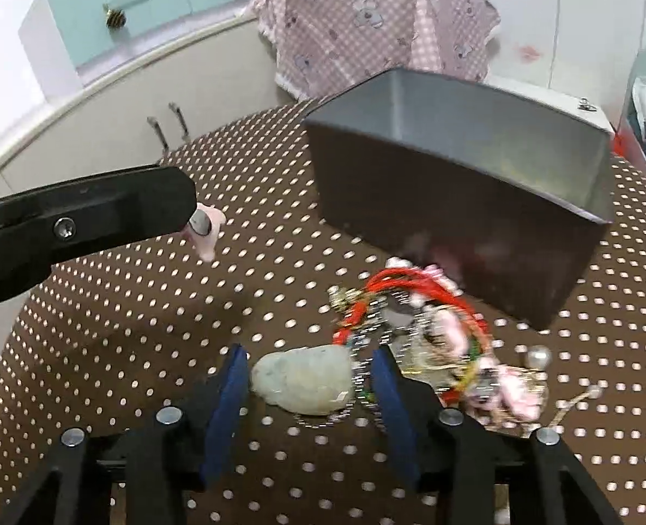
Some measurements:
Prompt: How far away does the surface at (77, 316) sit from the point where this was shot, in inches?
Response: 6.8in

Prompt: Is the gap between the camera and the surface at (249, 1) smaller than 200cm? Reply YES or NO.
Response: YES

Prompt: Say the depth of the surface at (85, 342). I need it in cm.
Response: 15.9cm

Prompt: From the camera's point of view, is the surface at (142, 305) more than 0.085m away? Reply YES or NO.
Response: YES

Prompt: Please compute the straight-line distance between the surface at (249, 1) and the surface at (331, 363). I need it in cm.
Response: 110.7cm

